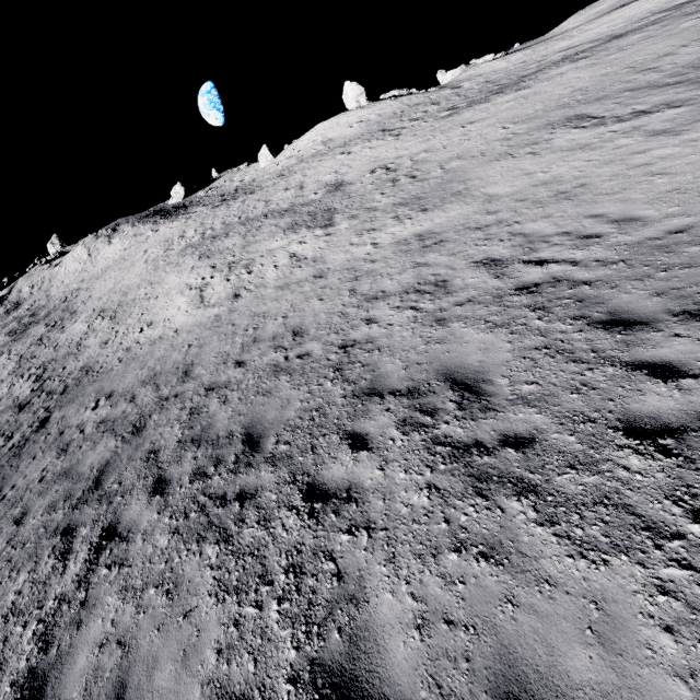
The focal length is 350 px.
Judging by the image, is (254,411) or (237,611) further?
(254,411)

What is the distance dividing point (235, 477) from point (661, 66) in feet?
72.4

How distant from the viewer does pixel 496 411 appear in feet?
16.1

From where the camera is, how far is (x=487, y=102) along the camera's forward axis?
23.4m

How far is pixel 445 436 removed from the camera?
4.91 meters

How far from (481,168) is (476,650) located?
1600 centimetres

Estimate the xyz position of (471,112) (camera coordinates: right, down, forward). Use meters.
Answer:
(8.04, -15.68, 23.06)

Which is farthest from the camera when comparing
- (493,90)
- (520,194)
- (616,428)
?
(493,90)

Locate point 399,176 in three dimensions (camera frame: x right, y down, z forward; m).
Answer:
(2.68, -9.34, 18.86)

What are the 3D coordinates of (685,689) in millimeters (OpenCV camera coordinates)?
(2232, 2261, 2330)

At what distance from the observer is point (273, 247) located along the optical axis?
63.2ft

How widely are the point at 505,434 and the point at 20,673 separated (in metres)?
7.04

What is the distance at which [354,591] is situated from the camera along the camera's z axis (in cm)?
372

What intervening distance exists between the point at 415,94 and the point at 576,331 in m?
42.0

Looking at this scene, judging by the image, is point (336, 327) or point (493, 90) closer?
point (336, 327)

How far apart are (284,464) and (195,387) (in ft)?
18.2

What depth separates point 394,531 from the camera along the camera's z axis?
409 centimetres

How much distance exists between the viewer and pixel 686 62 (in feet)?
44.7

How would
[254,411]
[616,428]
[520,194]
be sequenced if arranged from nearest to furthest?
[616,428] → [254,411] → [520,194]

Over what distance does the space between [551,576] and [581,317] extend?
4215 millimetres

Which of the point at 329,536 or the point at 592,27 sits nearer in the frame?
the point at 329,536

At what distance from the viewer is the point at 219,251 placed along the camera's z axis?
24.1 m

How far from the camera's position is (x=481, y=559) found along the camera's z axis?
11.4ft
